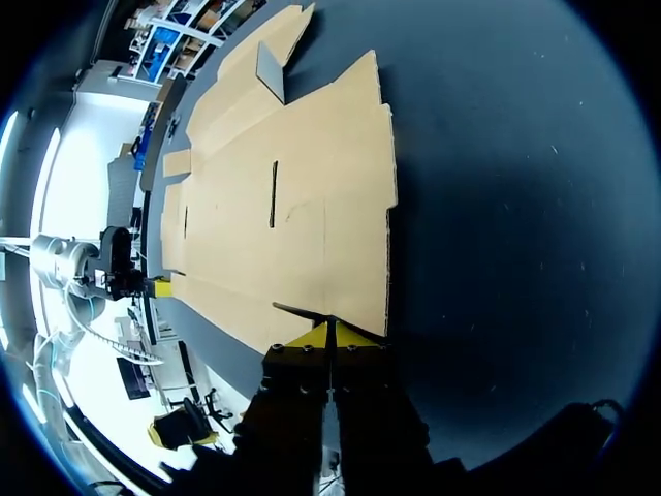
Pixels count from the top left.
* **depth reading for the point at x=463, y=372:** 6.7 cm
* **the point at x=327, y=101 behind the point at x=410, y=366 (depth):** 2.7 cm
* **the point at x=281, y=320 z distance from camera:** 12.2 cm
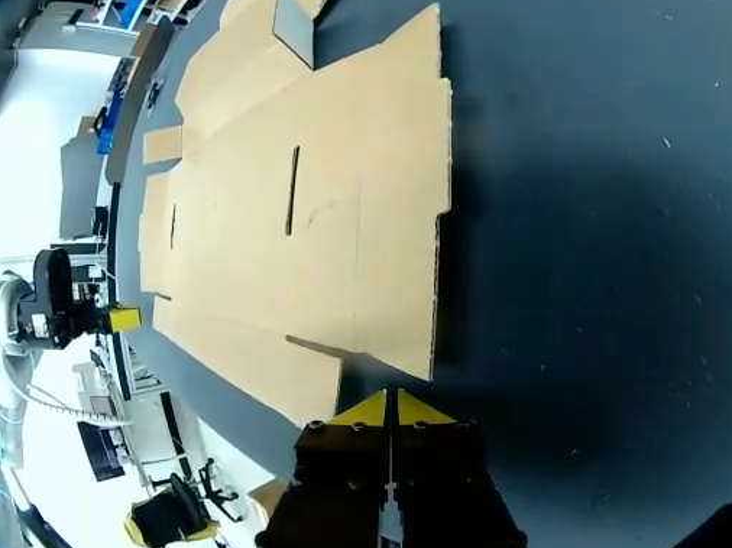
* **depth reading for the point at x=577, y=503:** 6.4 cm
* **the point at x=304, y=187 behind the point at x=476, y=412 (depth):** 4.8 cm
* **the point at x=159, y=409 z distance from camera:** 265.6 cm
